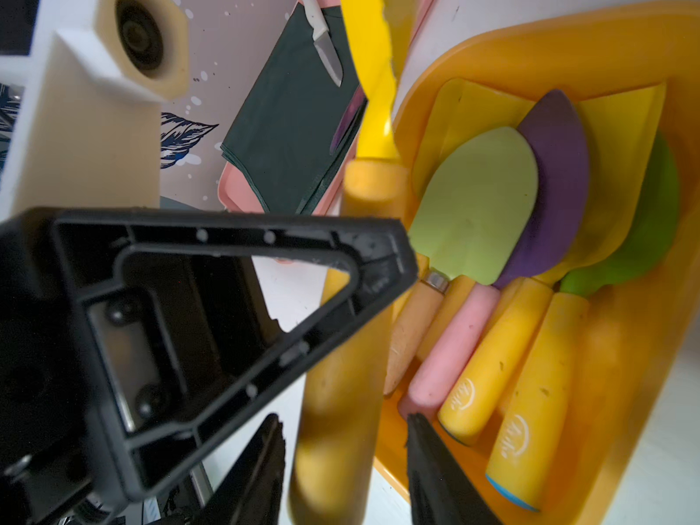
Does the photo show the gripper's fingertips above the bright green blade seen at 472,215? No.
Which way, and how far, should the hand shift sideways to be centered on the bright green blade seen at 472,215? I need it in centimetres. My estimate is 8.8 centimetres right.
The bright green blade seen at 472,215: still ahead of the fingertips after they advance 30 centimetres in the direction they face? No.
